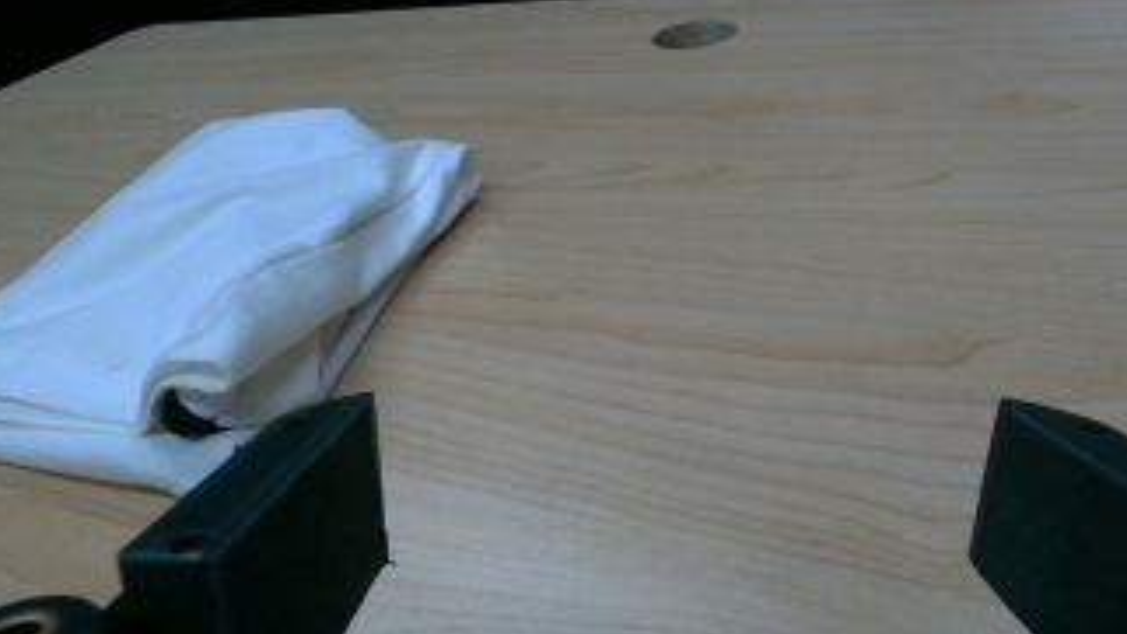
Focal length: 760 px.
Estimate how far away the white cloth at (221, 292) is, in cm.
26.0
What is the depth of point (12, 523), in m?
0.215
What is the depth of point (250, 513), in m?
0.069
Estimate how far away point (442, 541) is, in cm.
18.7
